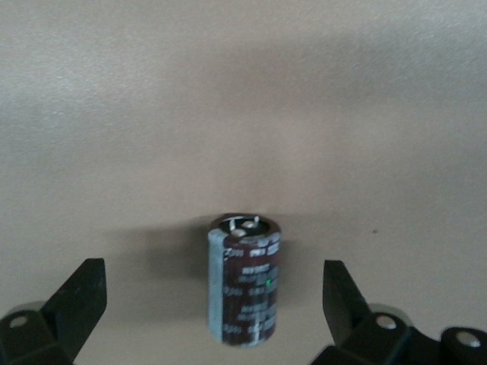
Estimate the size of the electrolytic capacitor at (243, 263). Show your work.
Physical size ~ 5.2 cm
Endpoints: (243, 213), (243, 346)
Size in pixels = 346 - 213 = 133 px
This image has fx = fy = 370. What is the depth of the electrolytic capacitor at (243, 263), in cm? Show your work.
Depth = focal length * physical size / size in pixels = 370 * 5.2 / 133 = 14.5 cm
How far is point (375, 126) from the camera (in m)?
0.160
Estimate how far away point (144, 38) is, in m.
0.154
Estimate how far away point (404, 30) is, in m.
0.153
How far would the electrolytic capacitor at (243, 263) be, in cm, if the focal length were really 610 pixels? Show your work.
Depth = focal length * physical size / size in pixels = 610 * 5.2 / 133 = 23.8 cm
